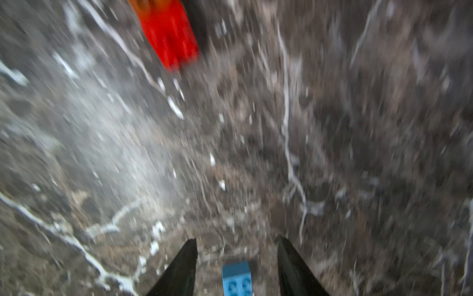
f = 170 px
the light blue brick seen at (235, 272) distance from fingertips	12.1 cm.
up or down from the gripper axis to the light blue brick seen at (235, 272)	Down.
